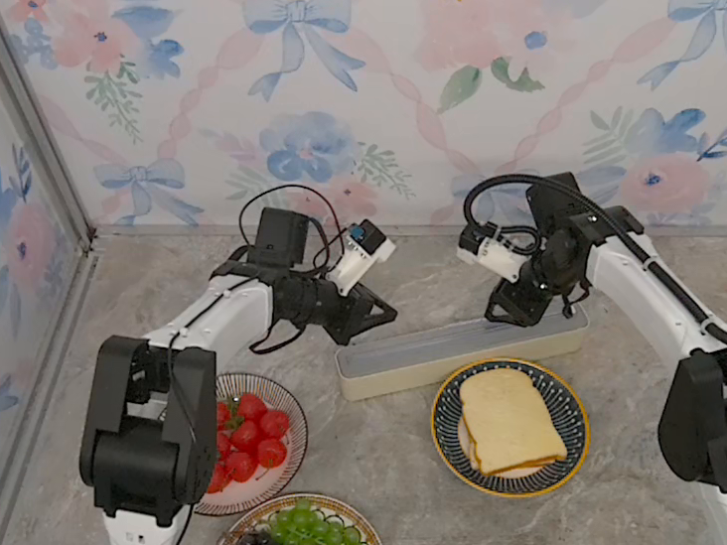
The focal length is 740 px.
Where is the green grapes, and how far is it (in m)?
(304, 530), 0.880 m
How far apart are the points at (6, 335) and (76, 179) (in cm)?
28.0
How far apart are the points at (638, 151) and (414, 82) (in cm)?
37.2
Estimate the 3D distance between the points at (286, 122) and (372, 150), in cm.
13.9
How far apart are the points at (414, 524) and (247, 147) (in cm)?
61.9
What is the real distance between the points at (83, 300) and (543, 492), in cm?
76.0
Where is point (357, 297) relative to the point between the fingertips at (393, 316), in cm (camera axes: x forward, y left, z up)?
-10.1, 4.4, 2.4
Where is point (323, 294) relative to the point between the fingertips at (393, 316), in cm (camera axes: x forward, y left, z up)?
-9.5, 8.5, 2.8
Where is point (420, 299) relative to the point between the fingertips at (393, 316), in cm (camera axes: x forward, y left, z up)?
15.6, -4.1, 2.4
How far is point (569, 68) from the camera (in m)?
1.050
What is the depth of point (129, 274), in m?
1.188
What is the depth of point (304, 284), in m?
0.889
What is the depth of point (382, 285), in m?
1.164
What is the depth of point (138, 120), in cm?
110.6
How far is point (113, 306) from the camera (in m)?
1.141
